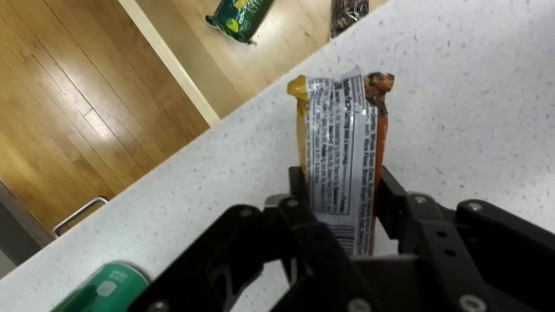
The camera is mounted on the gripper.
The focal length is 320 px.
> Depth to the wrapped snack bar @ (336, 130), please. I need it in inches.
Estimated at 5.6 inches.
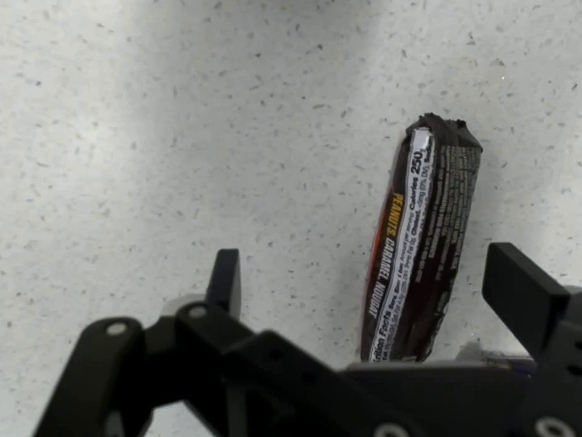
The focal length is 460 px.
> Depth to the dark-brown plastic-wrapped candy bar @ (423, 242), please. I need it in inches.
Estimated at 7.4 inches.
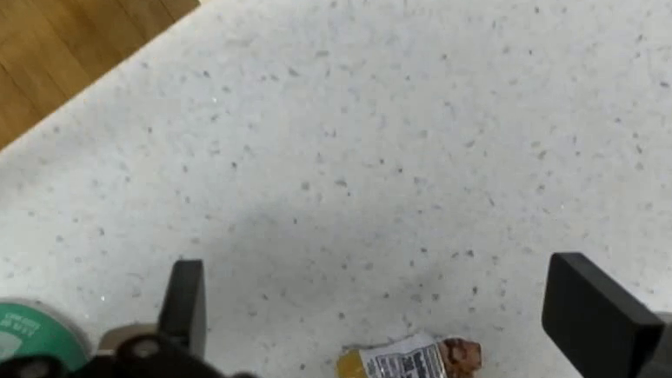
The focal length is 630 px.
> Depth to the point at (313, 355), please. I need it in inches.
Estimated at 9.4 inches.
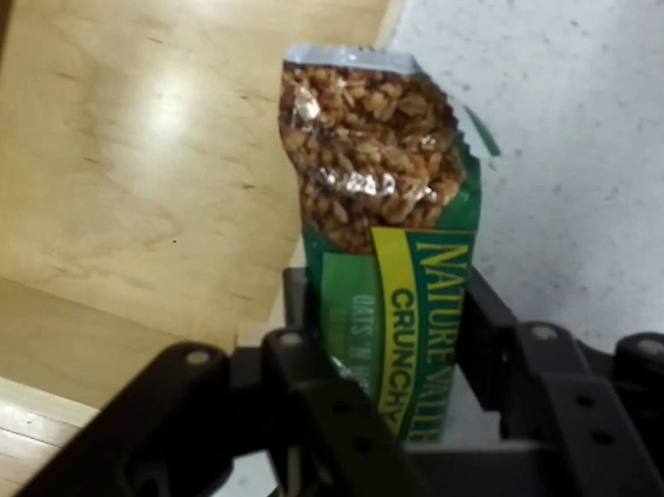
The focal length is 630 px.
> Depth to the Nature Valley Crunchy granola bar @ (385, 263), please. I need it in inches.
Estimated at 5.5 inches.
